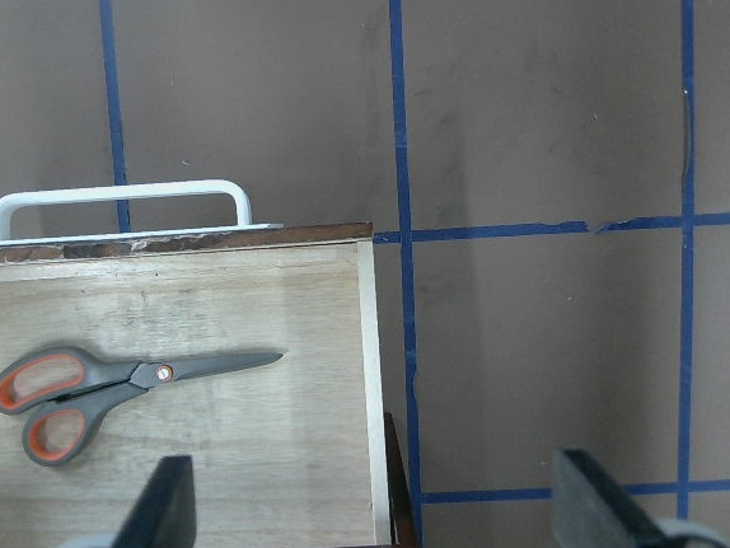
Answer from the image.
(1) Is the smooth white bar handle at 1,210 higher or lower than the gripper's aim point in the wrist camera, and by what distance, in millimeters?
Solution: 62 millimeters up
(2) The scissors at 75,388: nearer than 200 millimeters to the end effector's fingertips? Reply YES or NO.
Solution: NO
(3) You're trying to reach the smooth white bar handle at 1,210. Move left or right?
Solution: left
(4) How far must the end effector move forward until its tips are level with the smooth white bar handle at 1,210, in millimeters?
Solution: approx. 227 millimeters
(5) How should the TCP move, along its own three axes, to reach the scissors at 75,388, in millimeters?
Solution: 181 millimeters left, 58 millimeters down, 232 millimeters forward
